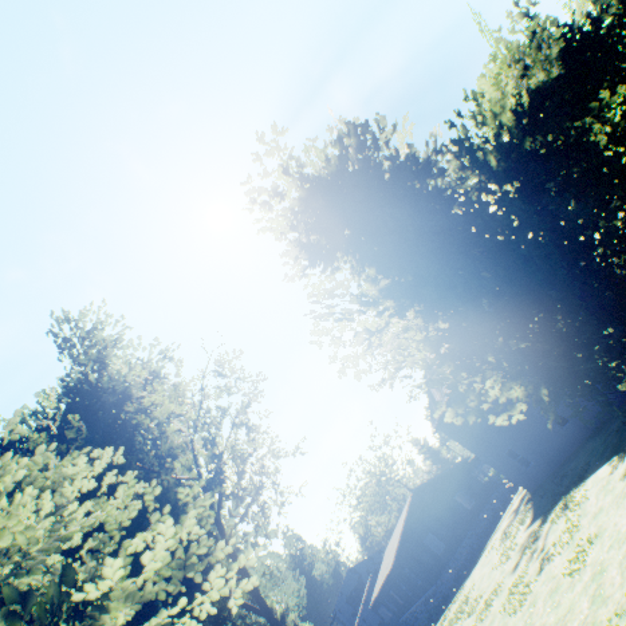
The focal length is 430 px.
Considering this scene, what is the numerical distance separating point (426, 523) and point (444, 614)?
9.73m

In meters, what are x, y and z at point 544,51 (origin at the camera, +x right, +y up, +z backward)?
(2.24, 2.52, -4.35)

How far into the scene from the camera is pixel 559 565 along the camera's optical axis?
12435 millimetres

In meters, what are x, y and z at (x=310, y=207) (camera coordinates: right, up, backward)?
(-0.04, 1.37, -5.73)

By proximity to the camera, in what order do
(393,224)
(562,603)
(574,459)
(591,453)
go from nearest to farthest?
(393,224) → (562,603) → (591,453) → (574,459)

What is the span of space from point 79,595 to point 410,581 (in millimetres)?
43082

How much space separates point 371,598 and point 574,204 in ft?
185

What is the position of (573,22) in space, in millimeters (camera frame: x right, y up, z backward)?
(5120, 5700, -8900)

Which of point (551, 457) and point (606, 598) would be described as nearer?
point (606, 598)

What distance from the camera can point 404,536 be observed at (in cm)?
3592

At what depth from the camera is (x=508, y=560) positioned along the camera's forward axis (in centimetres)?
1959

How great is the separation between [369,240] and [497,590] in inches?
739

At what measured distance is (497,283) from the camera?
493 centimetres

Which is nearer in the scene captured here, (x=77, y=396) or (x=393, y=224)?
(x=393, y=224)

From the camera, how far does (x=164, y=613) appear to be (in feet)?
7.41

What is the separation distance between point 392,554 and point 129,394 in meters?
27.0

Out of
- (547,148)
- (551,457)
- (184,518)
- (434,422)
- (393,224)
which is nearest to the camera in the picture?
(184,518)

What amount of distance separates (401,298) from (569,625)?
9271 mm

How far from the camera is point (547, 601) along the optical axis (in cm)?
1137

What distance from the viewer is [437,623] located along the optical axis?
27586 millimetres

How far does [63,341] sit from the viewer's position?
3178 cm

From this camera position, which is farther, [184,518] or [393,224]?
[393,224]

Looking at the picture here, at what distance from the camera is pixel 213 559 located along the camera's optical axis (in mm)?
2360
